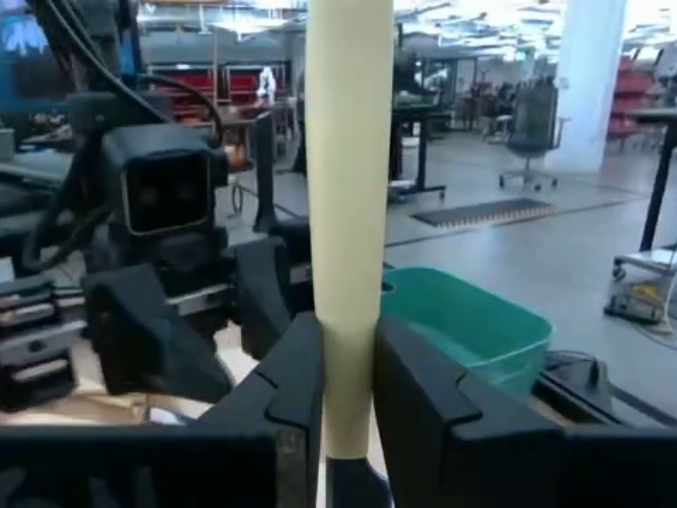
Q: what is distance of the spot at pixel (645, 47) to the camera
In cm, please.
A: 510.0 centimeters
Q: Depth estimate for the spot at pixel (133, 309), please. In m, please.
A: 0.184 meters
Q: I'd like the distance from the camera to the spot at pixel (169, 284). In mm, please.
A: 225 millimeters
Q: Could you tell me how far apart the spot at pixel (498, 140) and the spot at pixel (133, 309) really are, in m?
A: 6.098 meters
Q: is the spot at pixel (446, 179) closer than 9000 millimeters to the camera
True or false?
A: True
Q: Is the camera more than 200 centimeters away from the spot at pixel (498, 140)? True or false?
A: True
